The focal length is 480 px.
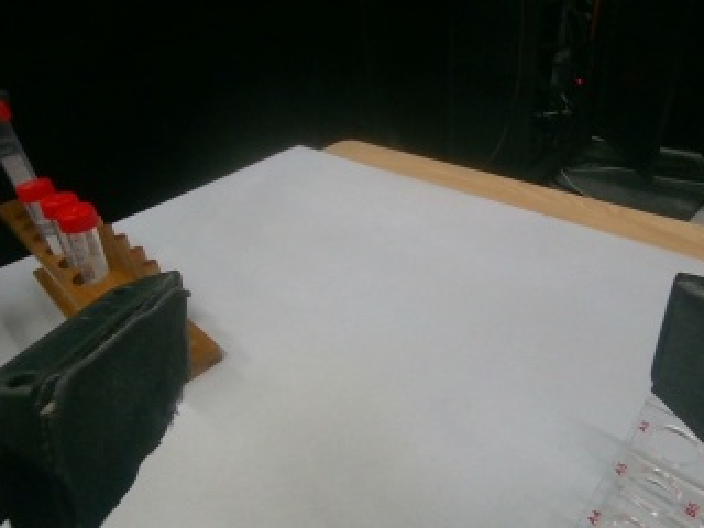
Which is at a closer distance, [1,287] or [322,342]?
[322,342]

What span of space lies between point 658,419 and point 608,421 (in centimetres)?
8.8

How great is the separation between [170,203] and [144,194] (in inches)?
24.74

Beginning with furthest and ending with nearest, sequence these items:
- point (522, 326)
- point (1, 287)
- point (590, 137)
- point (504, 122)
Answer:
point (590, 137) → point (504, 122) → point (1, 287) → point (522, 326)

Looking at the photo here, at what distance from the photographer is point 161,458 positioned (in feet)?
0.96

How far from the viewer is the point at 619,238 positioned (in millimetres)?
425

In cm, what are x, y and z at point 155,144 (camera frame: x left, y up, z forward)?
(46.4, 28.4, 114.5)

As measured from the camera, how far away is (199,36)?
3.745 ft

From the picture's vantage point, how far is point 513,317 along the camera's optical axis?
0.36 meters

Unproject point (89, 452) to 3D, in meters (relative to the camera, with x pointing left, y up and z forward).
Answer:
(0.033, -0.024, 0.061)

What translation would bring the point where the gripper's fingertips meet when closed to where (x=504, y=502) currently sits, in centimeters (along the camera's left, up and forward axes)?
(-6.5, -11.7, 13.0)

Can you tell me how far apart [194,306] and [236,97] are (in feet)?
3.23

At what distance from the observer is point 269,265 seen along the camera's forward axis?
45.8cm

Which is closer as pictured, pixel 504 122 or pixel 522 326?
pixel 522 326

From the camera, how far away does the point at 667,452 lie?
0.18m

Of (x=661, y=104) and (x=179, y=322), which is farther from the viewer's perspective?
(x=661, y=104)

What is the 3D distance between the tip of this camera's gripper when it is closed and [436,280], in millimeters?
300

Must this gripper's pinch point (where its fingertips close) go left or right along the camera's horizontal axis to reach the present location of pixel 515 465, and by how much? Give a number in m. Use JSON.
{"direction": "right", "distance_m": 0.077}

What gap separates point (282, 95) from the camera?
4.500ft

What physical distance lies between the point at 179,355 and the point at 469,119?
5.398 feet

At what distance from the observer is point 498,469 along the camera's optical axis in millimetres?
258

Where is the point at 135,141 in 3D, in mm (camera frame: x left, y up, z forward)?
(495, 280, 1111)

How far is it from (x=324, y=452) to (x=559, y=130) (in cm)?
188.7

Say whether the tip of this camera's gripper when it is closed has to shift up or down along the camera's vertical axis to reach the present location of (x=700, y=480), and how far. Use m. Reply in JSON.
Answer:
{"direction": "down", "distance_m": 0.074}

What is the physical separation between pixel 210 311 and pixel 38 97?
0.81 metres

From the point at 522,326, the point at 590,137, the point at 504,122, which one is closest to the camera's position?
the point at 522,326

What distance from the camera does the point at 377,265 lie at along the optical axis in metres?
0.44
